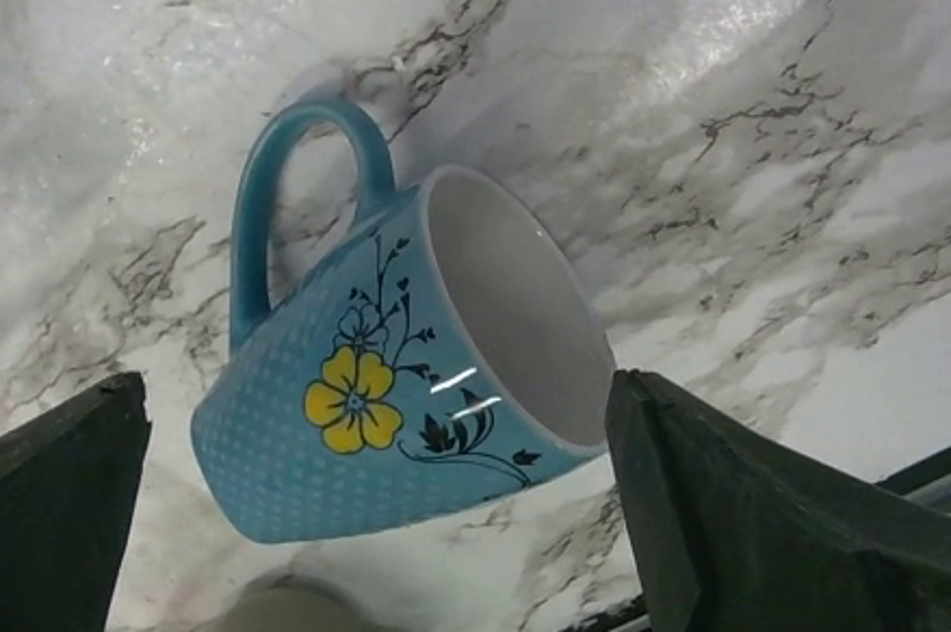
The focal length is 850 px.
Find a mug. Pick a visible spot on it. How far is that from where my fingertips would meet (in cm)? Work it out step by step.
Where the fingertips would meet: pixel (382, 392), depth ≈ 14.9 cm
Mug: pixel (425, 382), depth ≈ 18.4 cm
Ahead = object depth - fingertip depth = 18.4 - 14.9 = 3.5 cm
Right of the fingertips ≈ 0.8 cm
Down from the fingertips ≈ 0.2 cm
Total distance = √(ahead² + right² + down²) = √(3.5² + 0.8² + 0.2²) = 3.6 cm
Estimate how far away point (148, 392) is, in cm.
29.5
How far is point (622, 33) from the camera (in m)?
0.23
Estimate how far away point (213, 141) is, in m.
0.25
